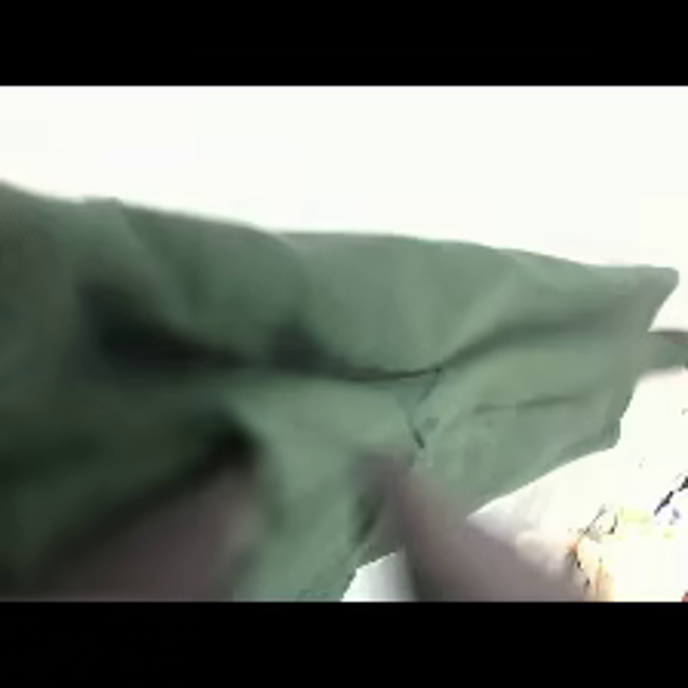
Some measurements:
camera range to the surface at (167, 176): 21.3 cm
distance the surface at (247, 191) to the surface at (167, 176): 3.2 cm
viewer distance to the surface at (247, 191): 23.8 cm
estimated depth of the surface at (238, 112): 22.5 cm
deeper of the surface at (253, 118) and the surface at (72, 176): the surface at (253, 118)
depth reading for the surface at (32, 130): 18.0 cm
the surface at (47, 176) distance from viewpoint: 18.6 cm
